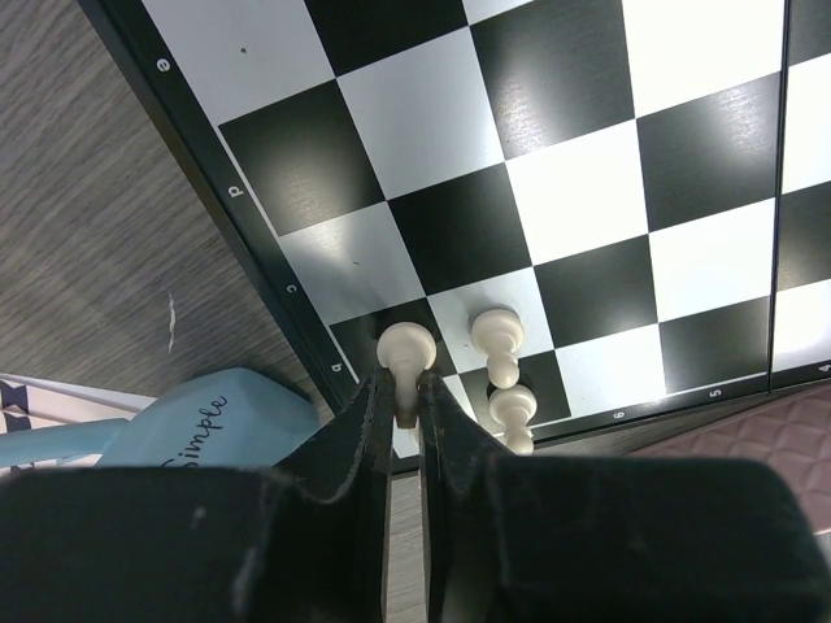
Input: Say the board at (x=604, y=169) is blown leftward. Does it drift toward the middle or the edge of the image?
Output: the middle
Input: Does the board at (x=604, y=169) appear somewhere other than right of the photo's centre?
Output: no
